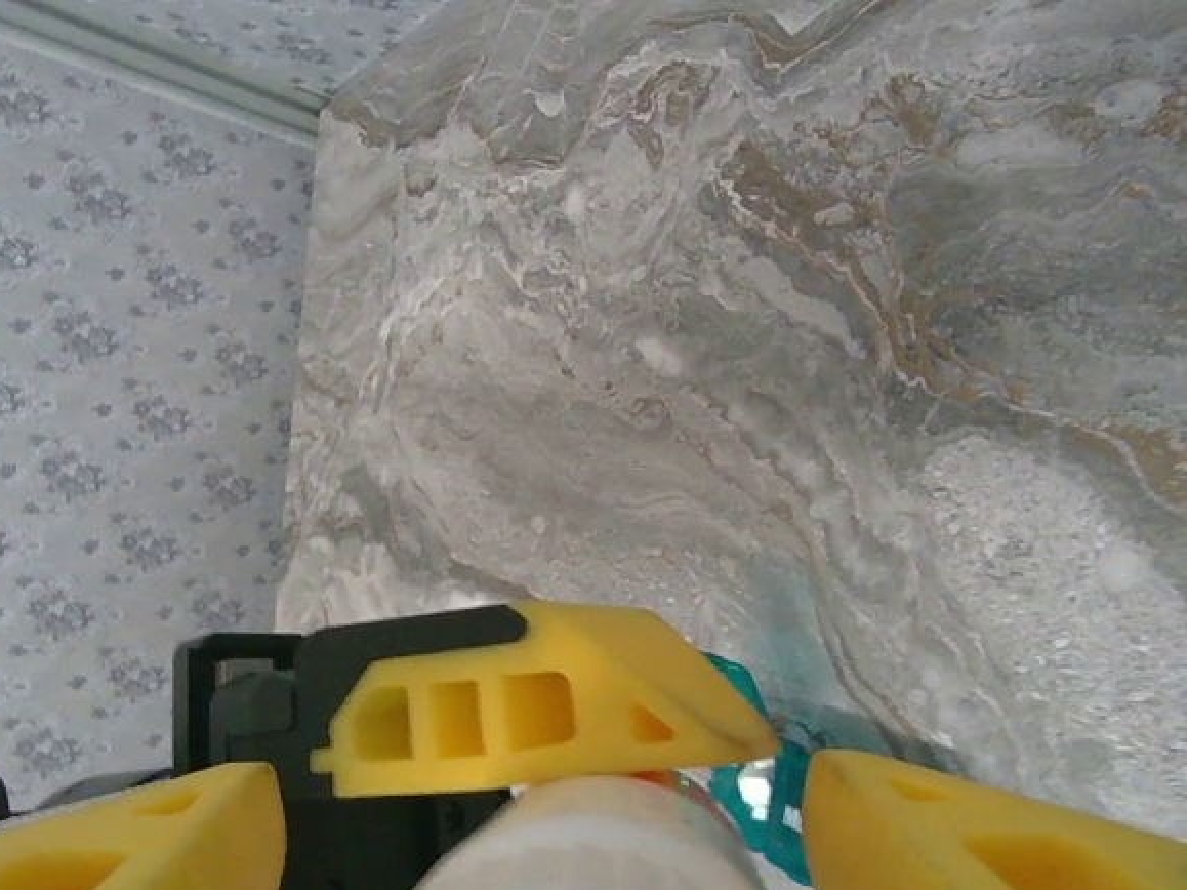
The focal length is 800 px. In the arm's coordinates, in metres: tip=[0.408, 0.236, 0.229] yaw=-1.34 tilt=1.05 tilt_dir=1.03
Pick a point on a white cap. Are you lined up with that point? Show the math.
White cap: at (572, 884)
Going straight down, the gripper lands at: (605, 787)
Offset right in the image ≈ 0.029 m (measured in the arm's xy plane; from this camera angle, the point appears left of the landing spot)
Offset up in the image ≈ -0.001 m
Image right, in the arm's axes = (cos(yaw), sin(yaw)) = (cos(-1.34), sin(-1.34)) = (0.229, -0.973)
Image up, in the arm's axes = (-sin(yaw), cos(yaw)) = (0.973, 0.229)
Move = offset right × image right + offset up × image up = 0.029 × (0.229, -0.973) + (-0.001) × (0.973, 0.229) = (0.006, -0.028) m
Goal = tip + move = (0.408, 0.236) + (0.006, -0.028) = (0.414, 0.208) m
Length of the move = √(0.006² + (-0.028)²) = 0.029 m
Lined up (within 0.02 m)? 0.029 ≥ 0.02, so no
